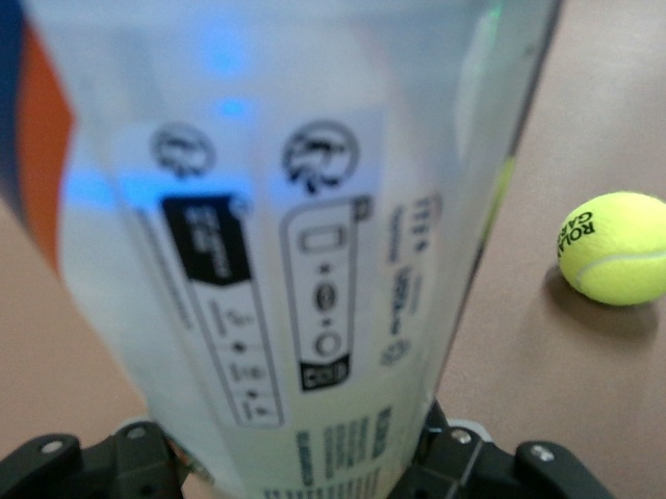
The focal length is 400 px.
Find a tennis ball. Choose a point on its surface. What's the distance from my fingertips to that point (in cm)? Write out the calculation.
Where the fingertips would meet: pixel (311, 406), depth ≈ 16.4 cm
Tennis ball: pixel (611, 239), depth ≈ 22.6 cm
Forward = object depth - fingertip depth = 22.6 - 16.4 = 6.2 cm
Right of the fingertips ≈ 16.6 cm
Down from the fingertips ≈ -7.0 cm
Straight-line distance = √(forward² + right² + down²) = √(6.2² + 16.6² + (-7.0)²) = 19.1 cm
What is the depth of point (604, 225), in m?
0.231
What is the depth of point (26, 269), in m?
0.288
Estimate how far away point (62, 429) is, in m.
0.207
